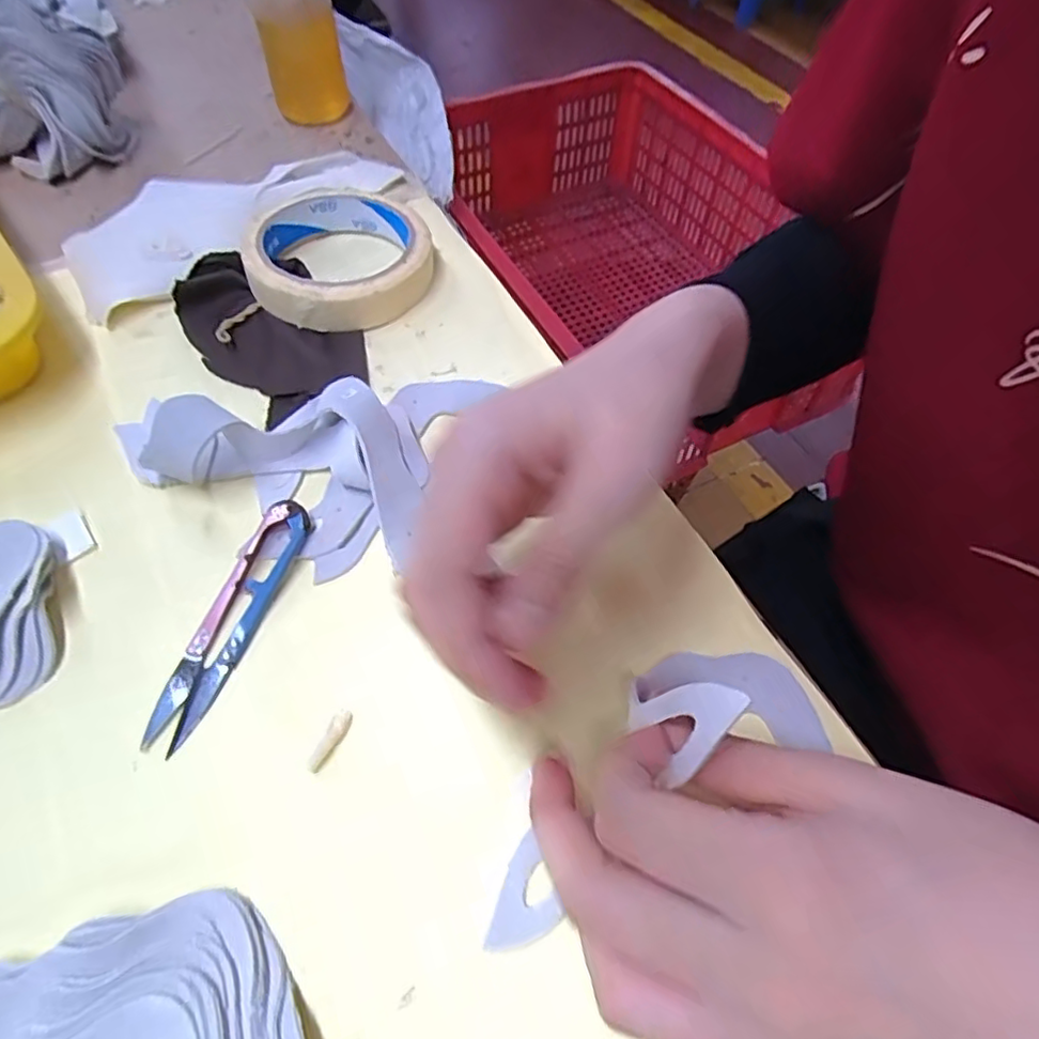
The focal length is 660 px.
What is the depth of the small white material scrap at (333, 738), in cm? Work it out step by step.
Endpoints: (348, 711), (312, 773)
Real span ≈ 2.5 cm
Span in pixels = √((348 − 312)² + (773 − 711)²) = 72 px
Depth = focal length × real span ÷ span in pixels = 660 × 2.5 ÷ 72 = 22.9 cm
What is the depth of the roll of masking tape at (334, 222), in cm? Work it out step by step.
Endpoints: (241, 261), (435, 261)
Real span ≈ 10.7 cm
Span in pixels = 435 − 241 = 194 px
Depth = focal length × real span ÷ span in pixels = 660 × 10.7 ÷ 194 = 36.4 cm
